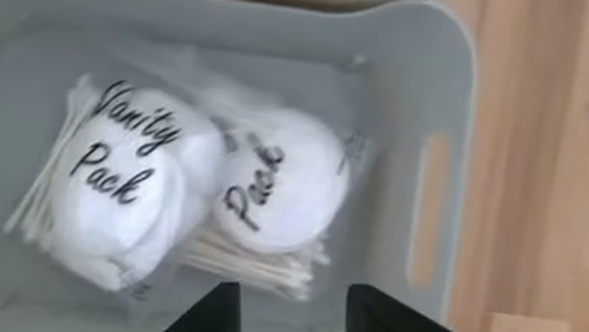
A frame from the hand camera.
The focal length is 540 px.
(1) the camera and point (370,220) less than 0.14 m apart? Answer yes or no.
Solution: no
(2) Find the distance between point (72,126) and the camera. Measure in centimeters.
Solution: about 22.7 cm
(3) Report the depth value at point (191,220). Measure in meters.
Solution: about 0.211 m
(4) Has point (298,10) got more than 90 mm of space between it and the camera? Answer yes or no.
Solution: yes
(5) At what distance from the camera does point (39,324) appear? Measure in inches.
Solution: about 8.3 in
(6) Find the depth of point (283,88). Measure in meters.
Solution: about 0.251 m
